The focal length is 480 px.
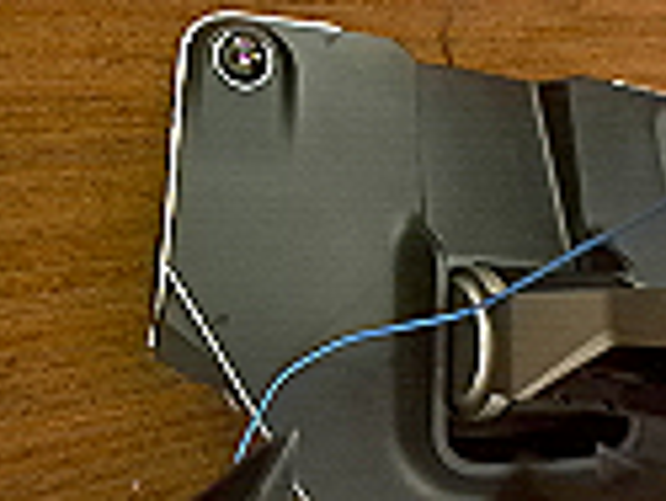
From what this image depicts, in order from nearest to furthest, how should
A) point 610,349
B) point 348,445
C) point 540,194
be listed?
point 610,349, point 348,445, point 540,194

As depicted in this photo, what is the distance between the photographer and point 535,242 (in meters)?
0.514

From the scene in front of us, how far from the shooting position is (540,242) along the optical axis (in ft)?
1.691

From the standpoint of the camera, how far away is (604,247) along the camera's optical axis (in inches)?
19.58

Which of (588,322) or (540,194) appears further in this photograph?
(540,194)

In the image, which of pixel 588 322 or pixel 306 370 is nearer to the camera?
pixel 588 322

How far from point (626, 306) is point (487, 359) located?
108mm

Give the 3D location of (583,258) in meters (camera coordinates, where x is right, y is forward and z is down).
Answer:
(0.270, 0.503, 0.009)

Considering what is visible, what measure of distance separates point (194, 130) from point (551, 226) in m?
0.384

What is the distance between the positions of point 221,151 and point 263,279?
4.64 inches

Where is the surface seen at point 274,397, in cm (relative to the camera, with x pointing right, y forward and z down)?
(-4.6, 38.7, 11.6)

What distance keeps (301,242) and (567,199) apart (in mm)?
313

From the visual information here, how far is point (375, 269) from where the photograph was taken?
1.405ft

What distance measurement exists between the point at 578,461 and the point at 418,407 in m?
0.153

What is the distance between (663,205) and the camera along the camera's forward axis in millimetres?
322

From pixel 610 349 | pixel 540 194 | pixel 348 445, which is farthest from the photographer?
pixel 540 194

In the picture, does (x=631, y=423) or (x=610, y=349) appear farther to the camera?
(x=631, y=423)

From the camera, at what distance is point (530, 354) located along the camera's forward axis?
12.82 inches

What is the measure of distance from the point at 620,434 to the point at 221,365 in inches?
14.58

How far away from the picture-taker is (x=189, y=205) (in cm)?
41.3

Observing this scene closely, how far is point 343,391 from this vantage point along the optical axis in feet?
1.306

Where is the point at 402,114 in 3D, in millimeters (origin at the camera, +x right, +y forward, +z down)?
(69, 472, -134)

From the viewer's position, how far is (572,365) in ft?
0.996
